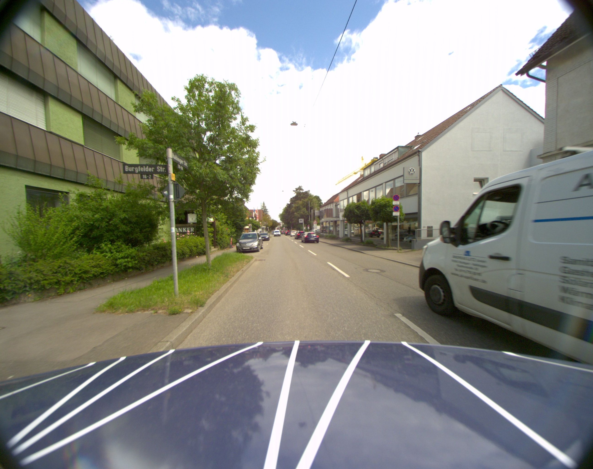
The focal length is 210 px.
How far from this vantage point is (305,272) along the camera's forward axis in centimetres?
832

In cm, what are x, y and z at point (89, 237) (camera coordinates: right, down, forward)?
(-616, 2, 617)

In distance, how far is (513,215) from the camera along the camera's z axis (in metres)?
2.41

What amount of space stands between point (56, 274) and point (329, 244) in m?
19.5

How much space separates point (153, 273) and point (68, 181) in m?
4.48

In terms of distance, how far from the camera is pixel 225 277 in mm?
7216

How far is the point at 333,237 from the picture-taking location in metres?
31.2

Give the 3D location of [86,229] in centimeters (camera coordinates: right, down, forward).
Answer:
(-650, -23, 641)

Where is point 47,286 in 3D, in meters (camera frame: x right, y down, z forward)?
(-5.70, 1.12, 4.74)

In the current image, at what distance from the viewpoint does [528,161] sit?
15967mm

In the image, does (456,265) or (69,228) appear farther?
(69,228)

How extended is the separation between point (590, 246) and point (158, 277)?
387 inches

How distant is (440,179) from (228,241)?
18.6m

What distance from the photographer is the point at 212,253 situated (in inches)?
647

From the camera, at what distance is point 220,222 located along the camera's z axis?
65.7ft

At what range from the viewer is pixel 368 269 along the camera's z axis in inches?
339

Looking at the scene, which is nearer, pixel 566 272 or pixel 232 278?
pixel 566 272

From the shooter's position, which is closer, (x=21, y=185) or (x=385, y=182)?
(x=21, y=185)

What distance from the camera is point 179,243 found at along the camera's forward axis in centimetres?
1129

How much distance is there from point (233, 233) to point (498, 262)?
2377 centimetres

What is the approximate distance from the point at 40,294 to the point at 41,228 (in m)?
1.55

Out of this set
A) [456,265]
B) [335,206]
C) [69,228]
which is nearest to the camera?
[456,265]

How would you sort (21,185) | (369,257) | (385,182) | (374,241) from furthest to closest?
(374,241) → (385,182) → (369,257) → (21,185)
